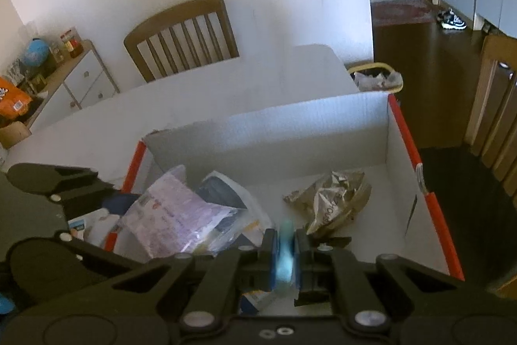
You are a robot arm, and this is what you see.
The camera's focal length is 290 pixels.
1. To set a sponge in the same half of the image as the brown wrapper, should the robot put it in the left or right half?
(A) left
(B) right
B
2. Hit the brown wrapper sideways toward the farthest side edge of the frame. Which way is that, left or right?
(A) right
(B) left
B
